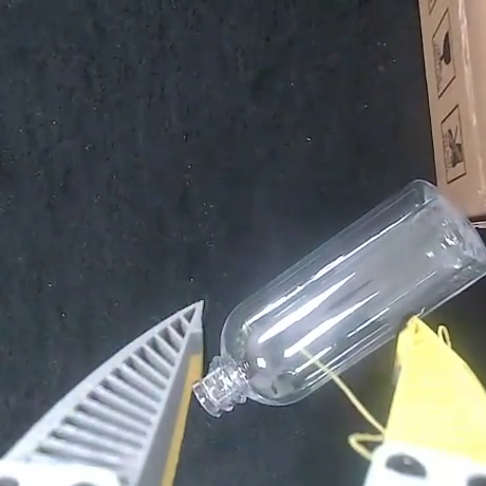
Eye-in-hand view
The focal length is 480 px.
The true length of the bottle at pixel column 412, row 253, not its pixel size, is 11 cm.
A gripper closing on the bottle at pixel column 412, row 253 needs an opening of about 4 cm.
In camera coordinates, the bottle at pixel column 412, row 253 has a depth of 15 cm.
